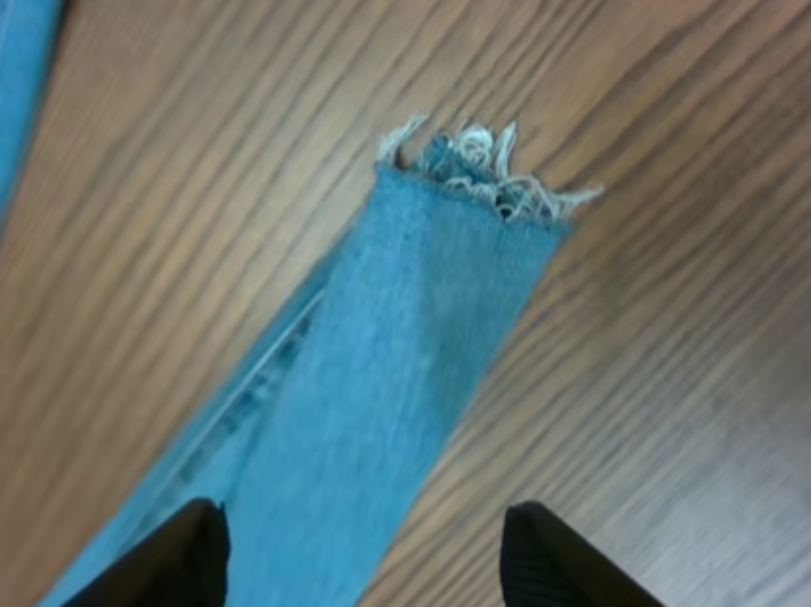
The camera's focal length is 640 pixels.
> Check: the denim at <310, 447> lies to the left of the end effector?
yes
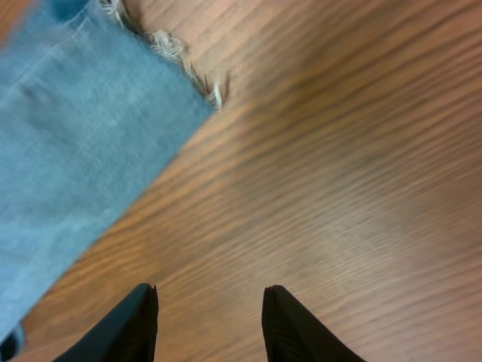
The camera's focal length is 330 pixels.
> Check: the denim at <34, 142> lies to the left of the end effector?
yes
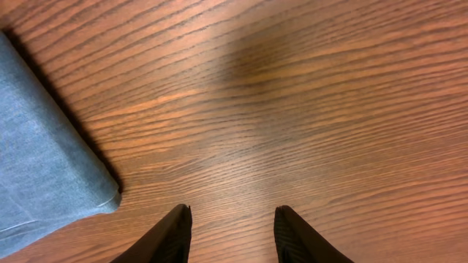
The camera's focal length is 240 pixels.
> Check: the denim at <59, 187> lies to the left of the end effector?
yes
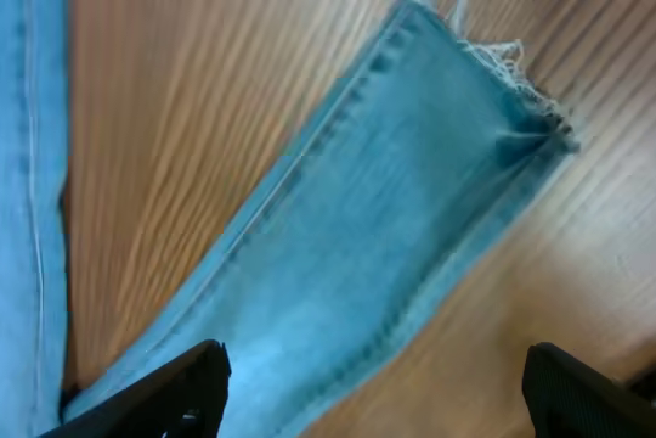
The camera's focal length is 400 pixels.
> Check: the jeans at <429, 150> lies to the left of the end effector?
no
